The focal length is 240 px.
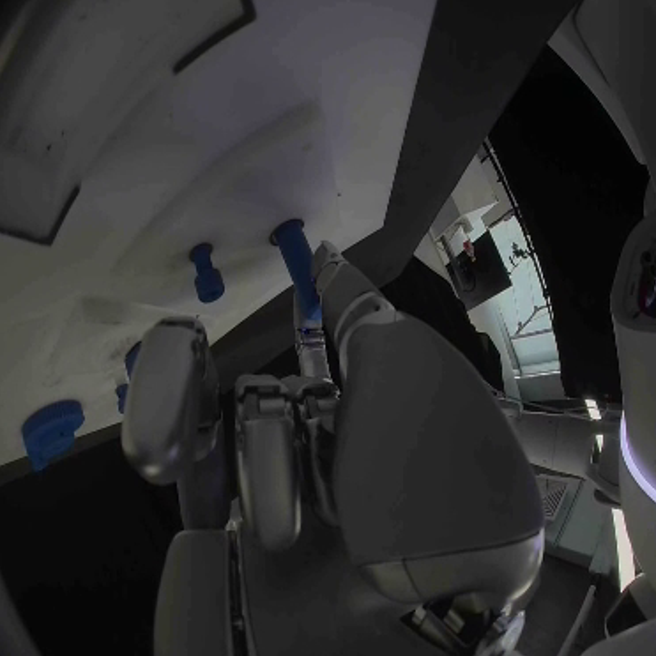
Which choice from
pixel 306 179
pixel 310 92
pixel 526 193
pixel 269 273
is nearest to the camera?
pixel 310 92

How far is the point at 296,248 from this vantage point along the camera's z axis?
124mm

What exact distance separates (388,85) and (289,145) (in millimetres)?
46

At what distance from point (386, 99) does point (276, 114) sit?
0.052 meters

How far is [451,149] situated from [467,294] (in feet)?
5.194

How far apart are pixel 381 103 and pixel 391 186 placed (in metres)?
0.082

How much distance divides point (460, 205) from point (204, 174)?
147.2cm

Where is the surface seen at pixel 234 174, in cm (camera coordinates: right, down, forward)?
(-3.6, -4.7, 8.1)

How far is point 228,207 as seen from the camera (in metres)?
0.095

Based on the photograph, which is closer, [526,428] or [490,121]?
[490,121]

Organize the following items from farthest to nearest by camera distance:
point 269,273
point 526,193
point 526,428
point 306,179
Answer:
point 526,193, point 526,428, point 269,273, point 306,179

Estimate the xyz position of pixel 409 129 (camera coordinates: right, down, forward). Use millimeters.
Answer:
(43, -92, 115)

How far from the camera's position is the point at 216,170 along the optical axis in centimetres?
7.5

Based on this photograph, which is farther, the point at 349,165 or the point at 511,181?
the point at 511,181

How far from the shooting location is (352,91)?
0.249 ft

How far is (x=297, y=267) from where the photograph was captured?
0.124m

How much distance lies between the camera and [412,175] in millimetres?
167

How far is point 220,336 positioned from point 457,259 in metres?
1.578

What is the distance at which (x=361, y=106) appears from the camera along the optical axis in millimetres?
85

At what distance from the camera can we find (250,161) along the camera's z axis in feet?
0.266

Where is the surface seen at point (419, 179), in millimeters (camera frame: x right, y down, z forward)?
(74, -101, 177)

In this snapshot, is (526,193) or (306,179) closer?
(306,179)

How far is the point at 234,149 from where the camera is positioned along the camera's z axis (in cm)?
7.2
